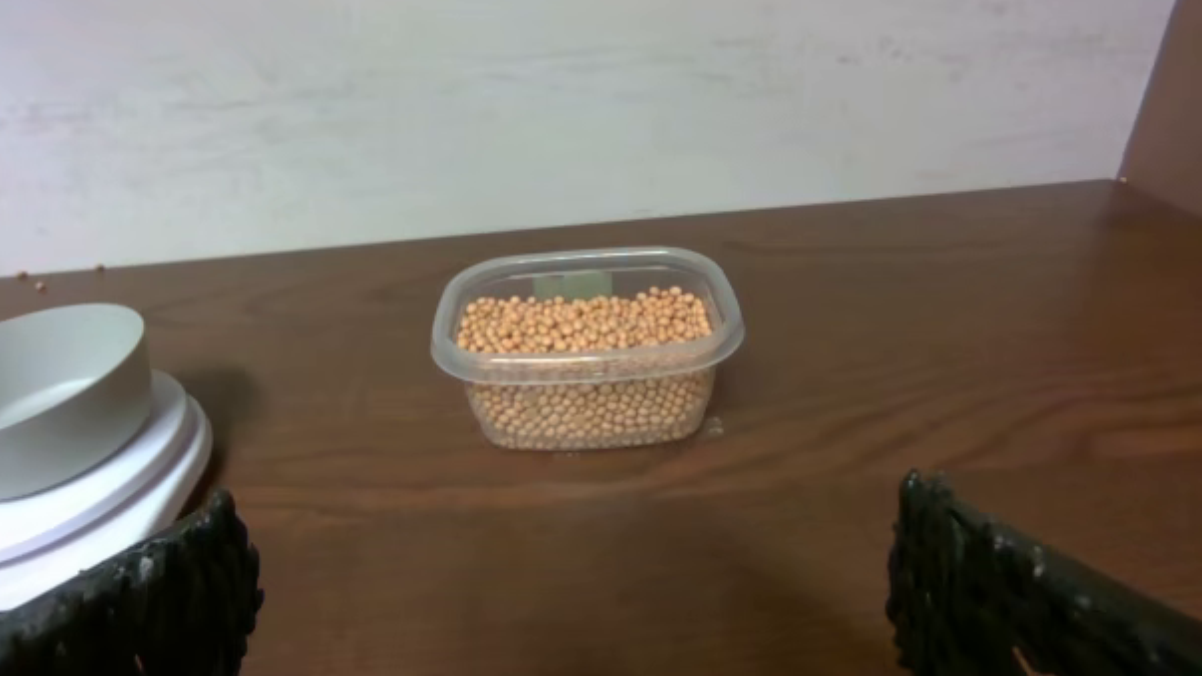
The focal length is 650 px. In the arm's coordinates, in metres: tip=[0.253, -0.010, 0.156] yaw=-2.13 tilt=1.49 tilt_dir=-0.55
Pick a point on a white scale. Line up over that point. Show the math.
White scale: pixel (64, 499)
Where the gripper would land: below the picture
Gap right in the picture ≈ -0.241 m
Gap up in the picture ≈ 0.153 m
Picture right, in the arm's axes = (cos(yaw), sin(yaw)) = (cos(-2.13), sin(-2.13)) = (-0.531, -0.848)
Picture up, in the arm's axes = (-sin(yaw), cos(yaw)) = (0.848, -0.531)
Move = gap right · picture right + gap up · picture up = -0.241 · (-0.531, -0.848) + 0.153 · (0.848, -0.531) = (0.258, 0.123) m
Target = tip + move = (0.253, -0.010) + (0.258, 0.123) = (0.511, 0.113) m
Length of the move = √(0.258² + 0.123²) = 0.286 m
Lined up already (within 0.02 m)? 0.286 ≥ 0.02, so no
